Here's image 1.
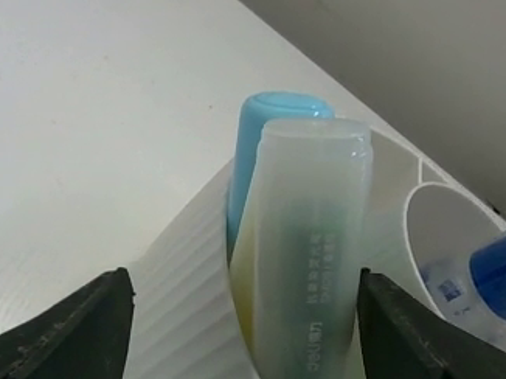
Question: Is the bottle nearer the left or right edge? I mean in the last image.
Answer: Right.

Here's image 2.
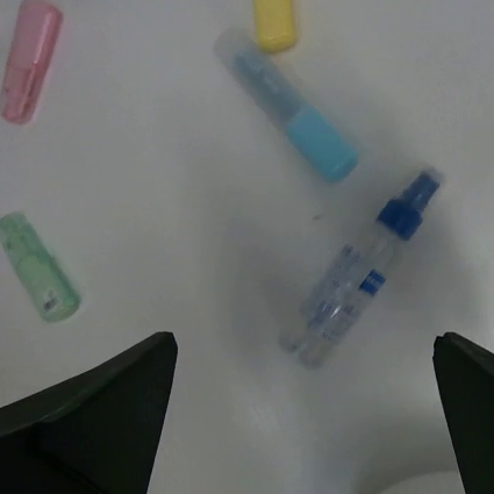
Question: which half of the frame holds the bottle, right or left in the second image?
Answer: Right.

